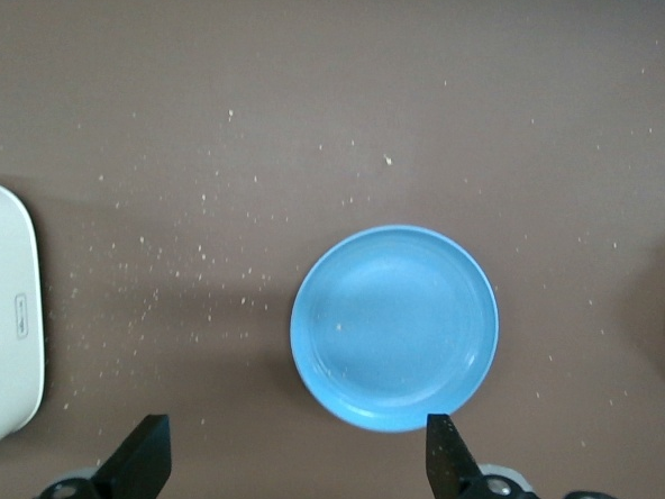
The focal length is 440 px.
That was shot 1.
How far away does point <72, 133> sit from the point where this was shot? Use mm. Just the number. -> 394
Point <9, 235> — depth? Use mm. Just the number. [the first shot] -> 352
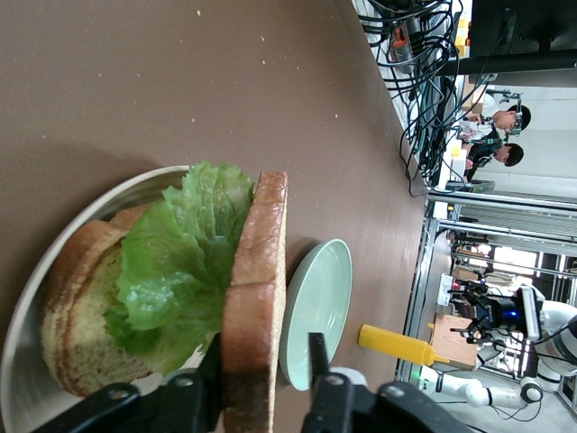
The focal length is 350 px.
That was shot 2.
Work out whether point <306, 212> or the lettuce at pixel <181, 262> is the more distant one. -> point <306, 212>
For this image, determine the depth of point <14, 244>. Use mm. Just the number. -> 164
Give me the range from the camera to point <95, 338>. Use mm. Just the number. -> 170
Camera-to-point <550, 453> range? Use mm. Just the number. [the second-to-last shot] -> 461
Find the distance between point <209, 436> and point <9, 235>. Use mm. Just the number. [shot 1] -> 256
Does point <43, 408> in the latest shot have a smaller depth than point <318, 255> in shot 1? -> Yep
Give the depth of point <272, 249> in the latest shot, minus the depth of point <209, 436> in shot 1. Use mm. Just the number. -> -295
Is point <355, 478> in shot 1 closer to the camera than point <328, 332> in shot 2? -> Yep
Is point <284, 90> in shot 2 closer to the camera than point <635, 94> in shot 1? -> Yep
